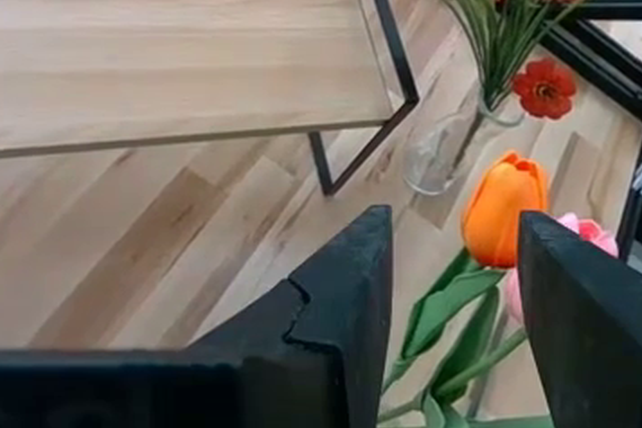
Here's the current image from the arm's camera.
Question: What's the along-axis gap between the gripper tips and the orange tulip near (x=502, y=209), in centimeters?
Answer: Approximately 10.5 cm.

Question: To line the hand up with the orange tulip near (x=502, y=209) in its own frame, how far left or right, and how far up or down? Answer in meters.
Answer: 0.025 m right / 0.047 m down.

